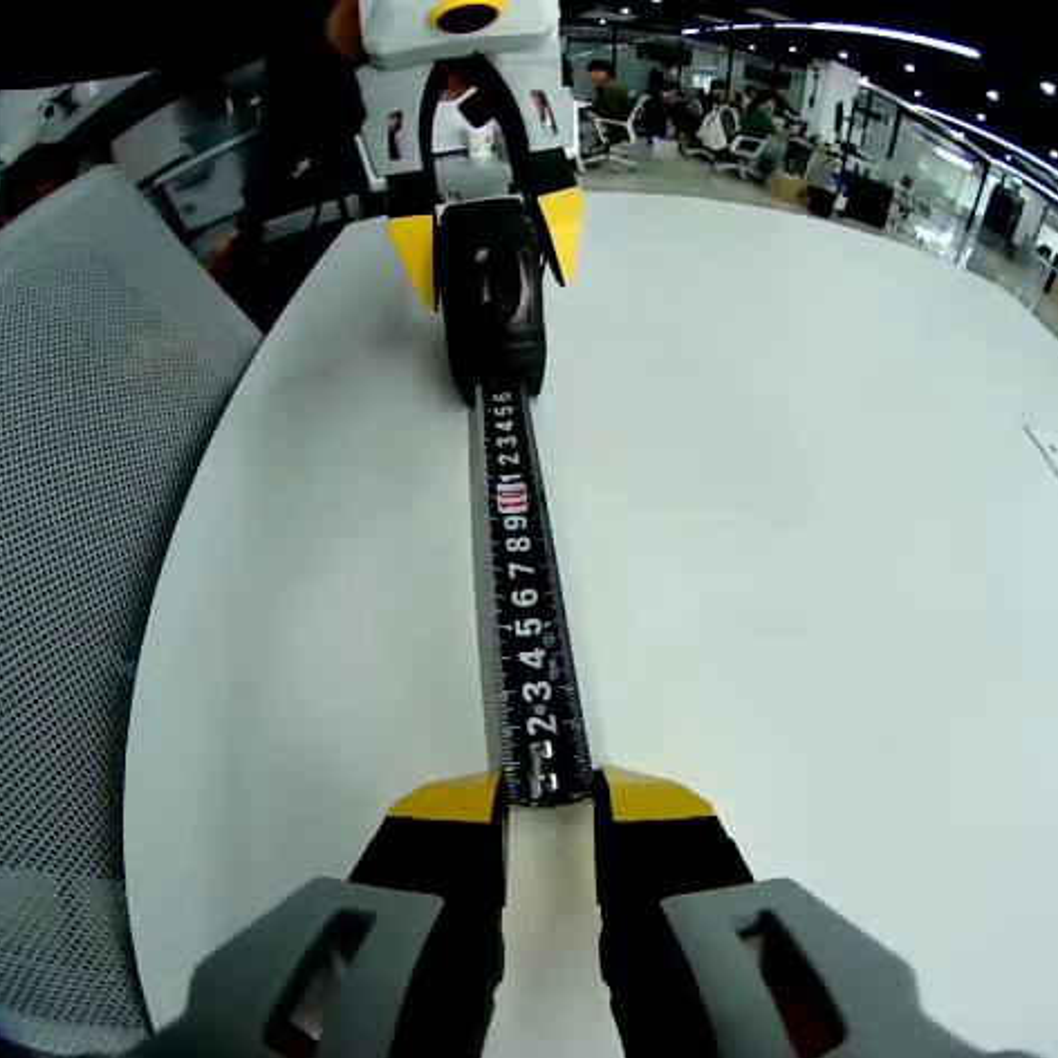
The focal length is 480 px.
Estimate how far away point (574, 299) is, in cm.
27.5
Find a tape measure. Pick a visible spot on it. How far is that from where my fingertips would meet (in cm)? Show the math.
Where the fingertips would meet: pixel (553, 767), depth ≈ 12.5 cm
Tape measure: pixel (543, 738), depth ≈ 11.8 cm
Ahead = object depth - fingertip depth = 11.8 - 12.5 = -0.7 cm
Right of the fingertips ≈ -0.3 cm
Down from the fingertips ≈ -1.3 cm
Total distance = √(ahead² + right² + down²) = √((-0.7)² + (-0.3)² + (-1.3)²) = 1.5 cm
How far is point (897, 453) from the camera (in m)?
0.20
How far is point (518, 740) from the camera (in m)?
0.12
